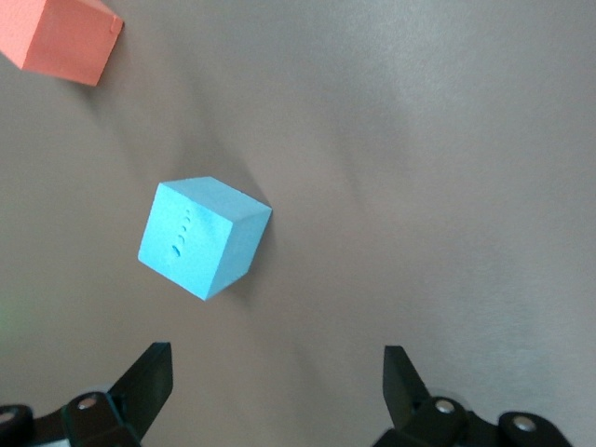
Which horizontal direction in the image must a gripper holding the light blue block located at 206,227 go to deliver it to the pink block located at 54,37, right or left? left
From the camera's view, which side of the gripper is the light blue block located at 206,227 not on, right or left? right
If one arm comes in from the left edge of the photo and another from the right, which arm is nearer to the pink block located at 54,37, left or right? left
